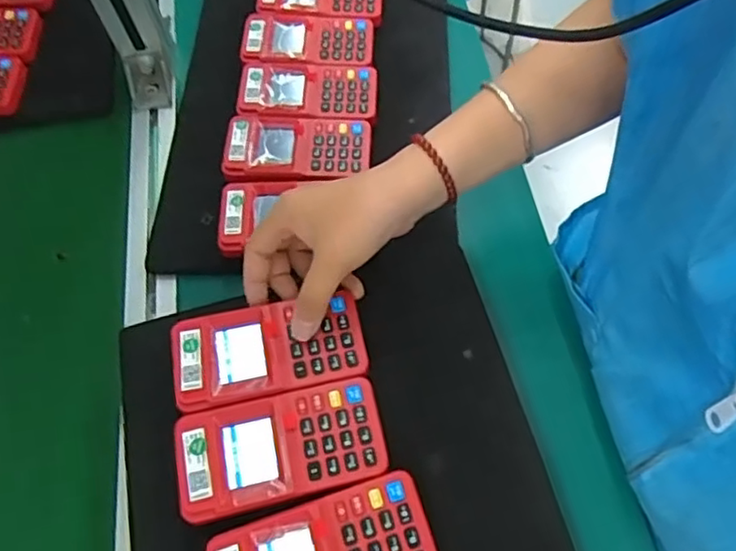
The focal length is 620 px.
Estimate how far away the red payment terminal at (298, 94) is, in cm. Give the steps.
Endpoints: (238, 87), (378, 93)
Physical size ≈ 12.5 cm
Apparent size = √((378 - 238)² + (93 - 87)²) = 140 px
Depth = focal length × physical size / apparent size = 620 × 12.5 / 140 = 55.4 cm
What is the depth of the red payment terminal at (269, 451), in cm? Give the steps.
Endpoints: (177, 476), (382, 428)
Physical size ≈ 12.9 cm
Apparent size = √((382 - 177)² + (476 - 428)²) = 211 px
Depth = focal length × physical size / apparent size = 620 × 12.9 / 211 = 37.9 cm
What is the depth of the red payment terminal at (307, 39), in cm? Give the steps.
Endpoints: (242, 36), (375, 41)
Physical size ≈ 12.5 cm
Apparent size = √((375 - 242)² + (41 - 36)²) = 133 px
Depth = focal length × physical size / apparent size = 620 × 12.5 / 133 = 58.3 cm
